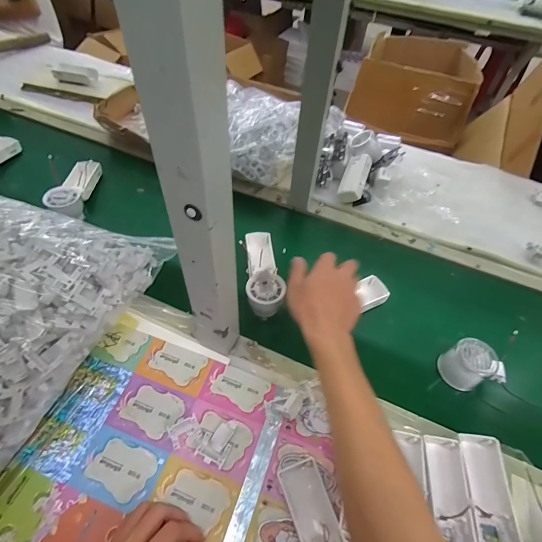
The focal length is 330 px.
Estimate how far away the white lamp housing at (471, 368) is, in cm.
47.5
